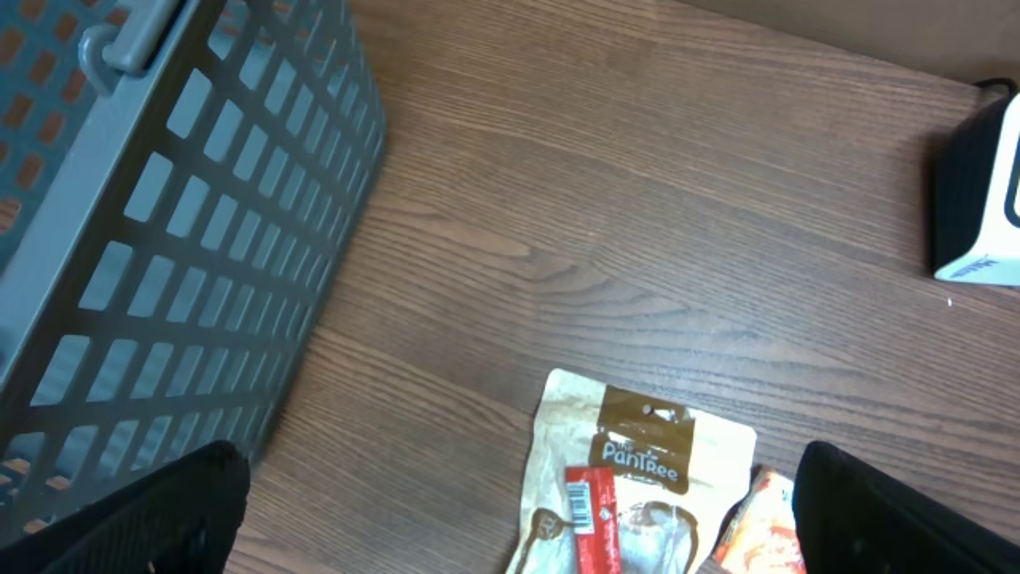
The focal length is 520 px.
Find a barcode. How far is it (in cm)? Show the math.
Location: (579, 491)
Opposite edges: (576, 482), (585, 534)
Size in the image = √((585 − 576)² + (534 − 482)²) = 53 px
Actual size ≈ 3.4 cm
Depth = focal length × actual size ÷ size in the image = 520 × 3.4 ÷ 53 = 33.4 cm
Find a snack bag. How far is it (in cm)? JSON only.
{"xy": [674, 452], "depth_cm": 36.9}
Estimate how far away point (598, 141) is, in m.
0.433
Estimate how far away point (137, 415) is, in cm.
22.5
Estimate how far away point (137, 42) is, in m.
0.154
